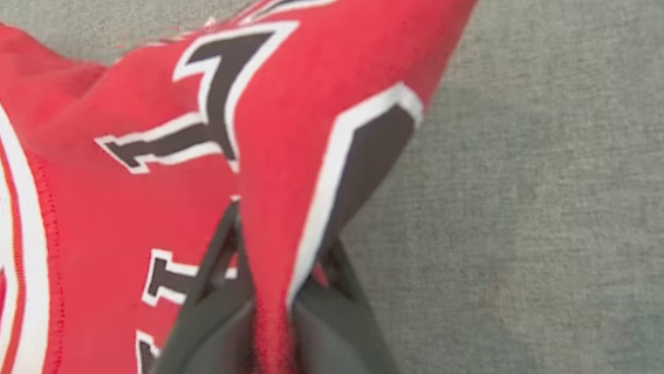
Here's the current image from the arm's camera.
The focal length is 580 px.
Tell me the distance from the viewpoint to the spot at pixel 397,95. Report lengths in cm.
Approximately 8.6 cm.
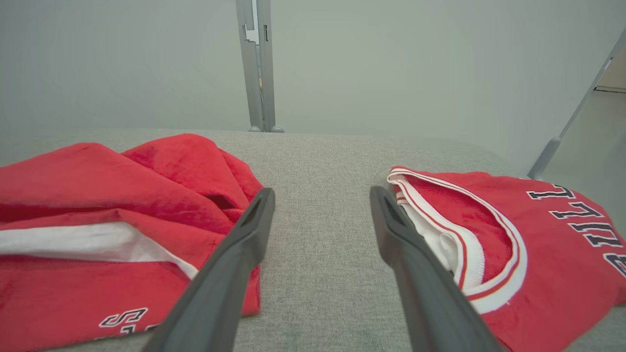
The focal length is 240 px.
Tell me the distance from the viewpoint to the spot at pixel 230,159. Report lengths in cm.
Approximately 22.4 cm.
